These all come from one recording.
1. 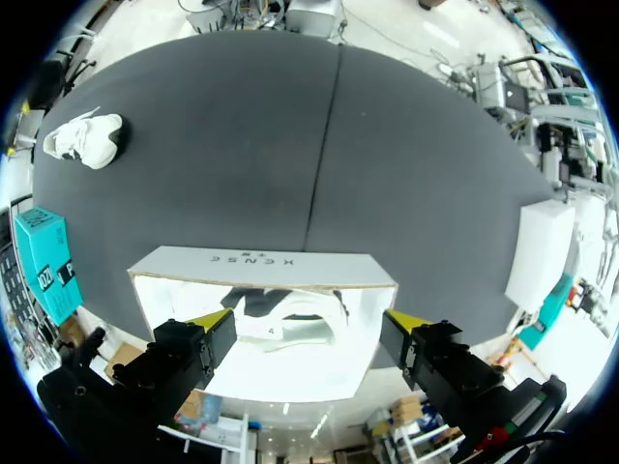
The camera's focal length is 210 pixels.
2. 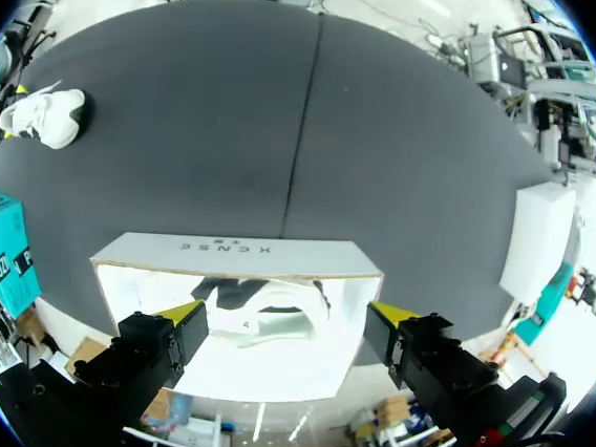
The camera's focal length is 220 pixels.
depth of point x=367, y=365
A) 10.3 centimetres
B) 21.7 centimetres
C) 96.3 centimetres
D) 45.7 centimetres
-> D
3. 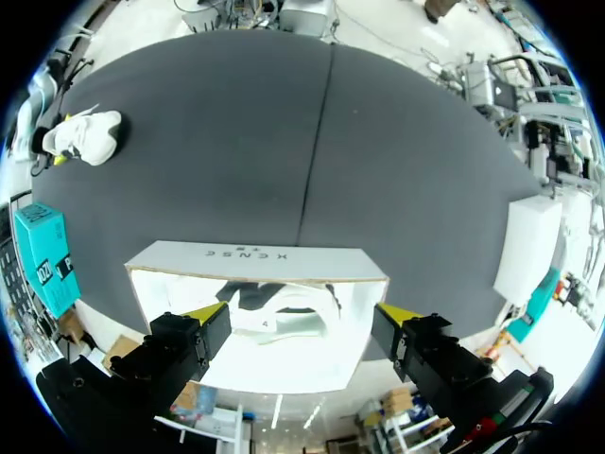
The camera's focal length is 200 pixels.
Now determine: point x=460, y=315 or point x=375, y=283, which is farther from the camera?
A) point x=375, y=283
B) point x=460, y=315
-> B
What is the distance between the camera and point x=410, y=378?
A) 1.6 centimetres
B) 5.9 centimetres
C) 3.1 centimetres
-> B
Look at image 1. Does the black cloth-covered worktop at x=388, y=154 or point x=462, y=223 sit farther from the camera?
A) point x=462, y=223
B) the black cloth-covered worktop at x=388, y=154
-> A
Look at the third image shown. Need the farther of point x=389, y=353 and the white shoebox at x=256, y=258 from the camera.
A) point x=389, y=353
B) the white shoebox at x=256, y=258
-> B
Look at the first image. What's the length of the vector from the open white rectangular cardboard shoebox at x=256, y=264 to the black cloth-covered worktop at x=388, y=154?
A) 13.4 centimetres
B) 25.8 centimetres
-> B
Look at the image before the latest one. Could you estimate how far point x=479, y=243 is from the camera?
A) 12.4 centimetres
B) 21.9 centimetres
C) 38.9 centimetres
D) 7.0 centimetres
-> C
